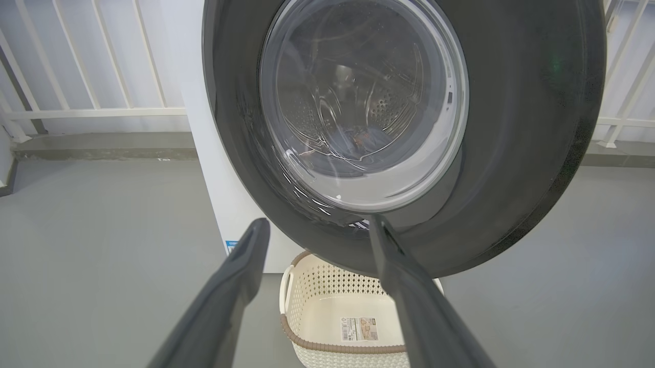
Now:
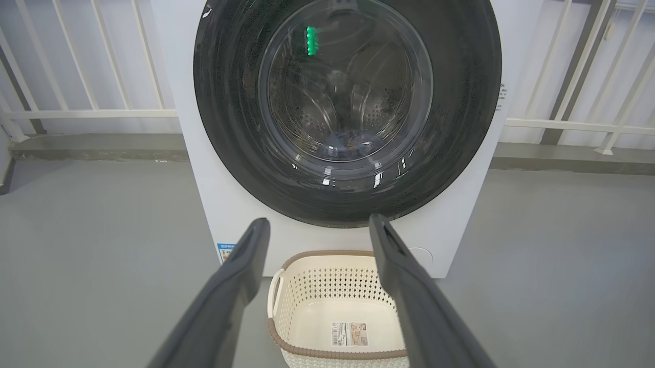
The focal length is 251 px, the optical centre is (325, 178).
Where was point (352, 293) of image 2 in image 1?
[360, 288]
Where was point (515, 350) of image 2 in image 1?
[523, 342]
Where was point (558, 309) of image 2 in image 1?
[565, 302]
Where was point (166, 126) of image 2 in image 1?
[168, 124]
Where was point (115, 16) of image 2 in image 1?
[115, 14]
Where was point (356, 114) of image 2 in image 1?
[361, 109]
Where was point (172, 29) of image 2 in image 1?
[180, 26]
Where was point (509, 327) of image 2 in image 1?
[517, 320]
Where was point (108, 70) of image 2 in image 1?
[109, 69]
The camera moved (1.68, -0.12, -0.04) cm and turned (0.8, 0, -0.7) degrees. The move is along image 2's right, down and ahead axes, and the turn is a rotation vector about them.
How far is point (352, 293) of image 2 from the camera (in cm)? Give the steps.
Match in image 1: (360, 288)
Lens distortion: small
Without the rotation = (360, 288) rotated by (-0.8, 0, 0.7) degrees = (359, 293)
Shift in x = 359 - 352 = 7 px, too small to triangulate
Depth ≈ 59.4 cm
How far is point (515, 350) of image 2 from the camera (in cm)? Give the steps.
Match in image 1: (523, 342)
Lens distortion: too large to triangulate
Depth ≈ 48.6 cm
